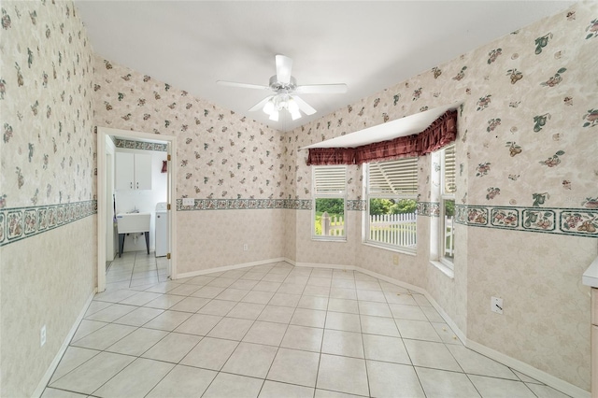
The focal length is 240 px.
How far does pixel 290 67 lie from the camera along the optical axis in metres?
2.04

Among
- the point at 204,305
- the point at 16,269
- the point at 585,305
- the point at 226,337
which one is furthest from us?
the point at 204,305

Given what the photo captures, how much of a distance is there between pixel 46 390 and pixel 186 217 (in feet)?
7.75

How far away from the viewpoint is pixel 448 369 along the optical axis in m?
1.77

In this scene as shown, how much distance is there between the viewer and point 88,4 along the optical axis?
226cm

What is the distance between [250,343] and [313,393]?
724 mm

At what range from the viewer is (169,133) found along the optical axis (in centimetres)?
357

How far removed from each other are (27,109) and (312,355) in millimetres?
2449

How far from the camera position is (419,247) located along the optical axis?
3.21m

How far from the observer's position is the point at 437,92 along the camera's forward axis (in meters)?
2.33

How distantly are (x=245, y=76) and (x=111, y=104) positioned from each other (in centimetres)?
183

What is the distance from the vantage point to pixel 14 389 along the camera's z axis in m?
1.23

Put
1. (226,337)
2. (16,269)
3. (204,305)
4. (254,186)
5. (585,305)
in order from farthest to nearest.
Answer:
(254,186)
(204,305)
(226,337)
(585,305)
(16,269)

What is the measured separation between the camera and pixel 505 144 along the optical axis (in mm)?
1856

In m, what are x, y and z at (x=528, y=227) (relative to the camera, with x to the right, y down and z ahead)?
(1.64, 0.20, 1.76)

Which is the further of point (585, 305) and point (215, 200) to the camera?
point (215, 200)

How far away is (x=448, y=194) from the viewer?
2832 millimetres

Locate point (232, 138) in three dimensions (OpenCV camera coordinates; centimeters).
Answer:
(-112, -101, 410)

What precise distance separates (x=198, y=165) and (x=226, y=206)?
77cm

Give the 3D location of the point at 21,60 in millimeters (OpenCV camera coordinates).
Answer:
(-1519, -761, 1343)

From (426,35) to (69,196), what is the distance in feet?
10.9

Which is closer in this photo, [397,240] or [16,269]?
[16,269]
